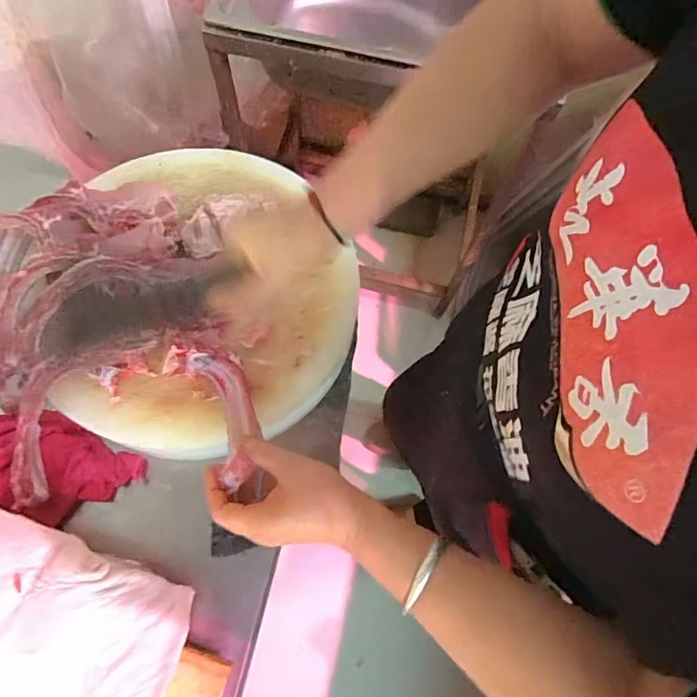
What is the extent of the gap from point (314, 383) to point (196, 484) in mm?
195

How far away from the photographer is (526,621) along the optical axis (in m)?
0.315

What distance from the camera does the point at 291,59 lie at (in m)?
0.863

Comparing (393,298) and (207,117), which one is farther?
(393,298)

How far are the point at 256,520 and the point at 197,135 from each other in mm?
1222

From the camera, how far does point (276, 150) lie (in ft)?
5.296

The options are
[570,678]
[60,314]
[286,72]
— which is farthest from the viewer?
[286,72]

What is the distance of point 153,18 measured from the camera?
1.048 meters

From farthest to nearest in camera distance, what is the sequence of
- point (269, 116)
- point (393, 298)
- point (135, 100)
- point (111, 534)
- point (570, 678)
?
point (393, 298) → point (269, 116) → point (135, 100) → point (111, 534) → point (570, 678)

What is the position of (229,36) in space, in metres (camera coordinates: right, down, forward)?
(-0.209, -0.545, 0.832)

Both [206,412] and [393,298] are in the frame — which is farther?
[393,298]

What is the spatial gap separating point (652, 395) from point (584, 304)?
0.053 meters

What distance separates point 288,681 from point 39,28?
169.1 cm

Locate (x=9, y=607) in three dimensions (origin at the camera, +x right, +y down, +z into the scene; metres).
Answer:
(-0.297, 0.227, 0.404)

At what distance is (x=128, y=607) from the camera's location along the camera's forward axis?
43.2 centimetres

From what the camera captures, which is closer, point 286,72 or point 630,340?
point 630,340

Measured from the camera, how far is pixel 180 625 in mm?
450

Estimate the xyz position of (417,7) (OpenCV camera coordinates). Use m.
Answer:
(0.165, -0.822, 1.166)

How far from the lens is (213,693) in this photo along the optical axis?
460 mm

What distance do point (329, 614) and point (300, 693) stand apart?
0.613ft

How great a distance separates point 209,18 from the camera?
834 mm

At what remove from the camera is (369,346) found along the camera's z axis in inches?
59.93

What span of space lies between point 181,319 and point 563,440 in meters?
0.441
